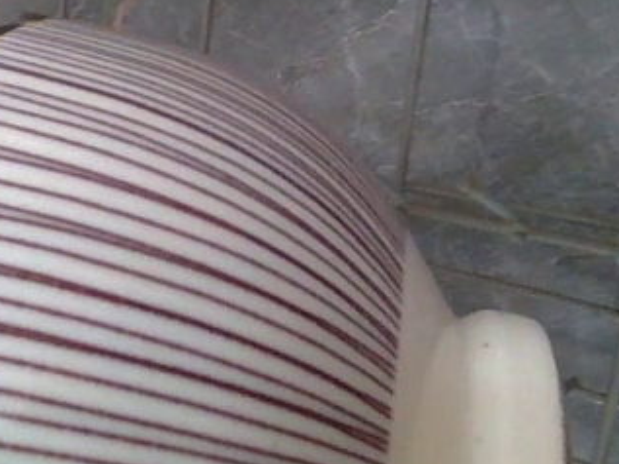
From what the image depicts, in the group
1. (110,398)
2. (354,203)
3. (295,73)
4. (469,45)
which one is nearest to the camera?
(110,398)

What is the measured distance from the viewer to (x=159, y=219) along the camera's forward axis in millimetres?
60

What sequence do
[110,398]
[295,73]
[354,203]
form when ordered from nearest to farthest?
[110,398]
[354,203]
[295,73]

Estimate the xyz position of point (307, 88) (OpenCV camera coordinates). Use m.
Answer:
(-0.002, -0.068, 0.365)

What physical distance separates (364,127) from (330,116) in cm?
1.9

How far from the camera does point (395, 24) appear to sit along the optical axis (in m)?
0.337

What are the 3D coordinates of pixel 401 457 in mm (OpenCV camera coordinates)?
(8, 19, 66)

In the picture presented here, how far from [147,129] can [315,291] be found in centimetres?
2.0

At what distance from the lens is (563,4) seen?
0.299 metres

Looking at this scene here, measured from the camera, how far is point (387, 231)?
7.9 centimetres

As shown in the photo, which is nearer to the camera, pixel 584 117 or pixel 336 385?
pixel 336 385

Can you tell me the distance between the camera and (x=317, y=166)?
0.250 ft

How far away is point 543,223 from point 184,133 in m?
0.262

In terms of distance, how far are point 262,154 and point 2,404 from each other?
0.033 m

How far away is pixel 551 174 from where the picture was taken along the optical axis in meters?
0.306

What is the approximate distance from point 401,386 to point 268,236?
1.8cm

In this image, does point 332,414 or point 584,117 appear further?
point 584,117

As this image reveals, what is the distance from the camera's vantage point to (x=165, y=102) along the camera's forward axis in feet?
0.231

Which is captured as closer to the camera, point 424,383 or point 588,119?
point 424,383

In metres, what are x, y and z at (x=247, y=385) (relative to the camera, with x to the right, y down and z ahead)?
(-0.005, 0.012, 0.058)

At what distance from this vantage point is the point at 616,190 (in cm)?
29.4

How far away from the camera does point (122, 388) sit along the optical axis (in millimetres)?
53

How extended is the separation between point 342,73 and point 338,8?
2.9cm
